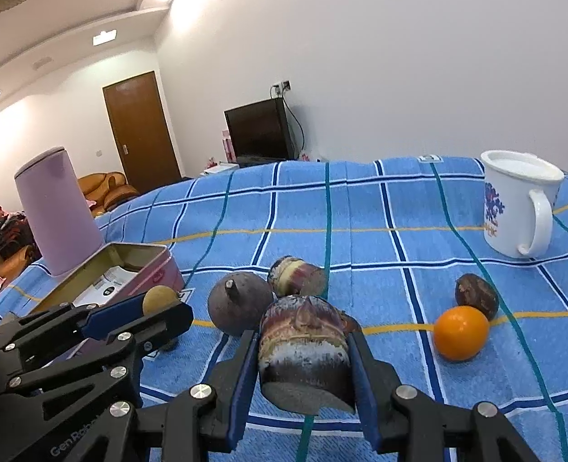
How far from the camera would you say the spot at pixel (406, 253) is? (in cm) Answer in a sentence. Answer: The depth of the spot at pixel (406, 253) is 26.2 centimeters.
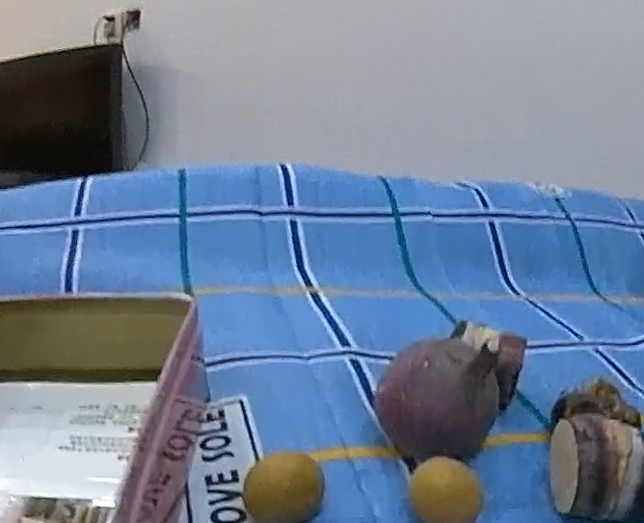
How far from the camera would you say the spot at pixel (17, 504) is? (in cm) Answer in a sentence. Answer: The depth of the spot at pixel (17, 504) is 19.2 centimeters.
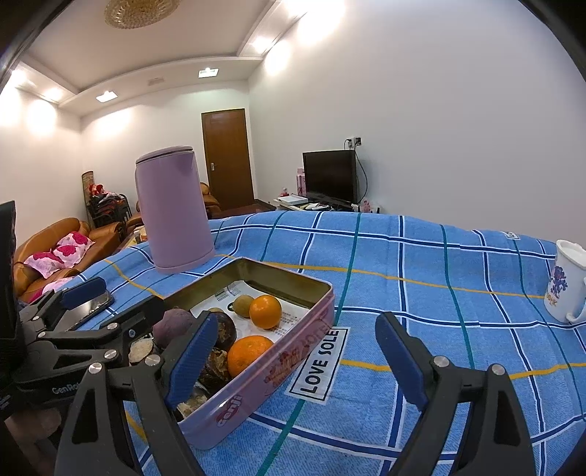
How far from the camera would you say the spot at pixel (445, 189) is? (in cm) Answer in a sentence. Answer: The depth of the spot at pixel (445, 189) is 110.3 centimeters.
